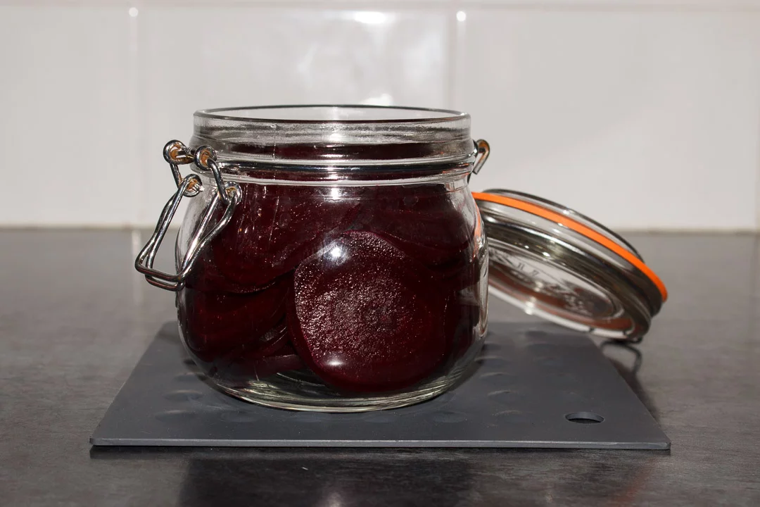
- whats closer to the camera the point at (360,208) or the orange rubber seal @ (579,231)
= point at (360,208)
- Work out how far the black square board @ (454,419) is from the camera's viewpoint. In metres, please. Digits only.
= 0.44
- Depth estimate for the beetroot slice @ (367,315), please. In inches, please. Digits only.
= 16
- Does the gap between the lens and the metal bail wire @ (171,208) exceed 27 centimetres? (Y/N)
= Y
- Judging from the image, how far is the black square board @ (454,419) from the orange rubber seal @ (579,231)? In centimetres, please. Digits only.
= 10
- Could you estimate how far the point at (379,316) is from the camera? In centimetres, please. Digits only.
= 42
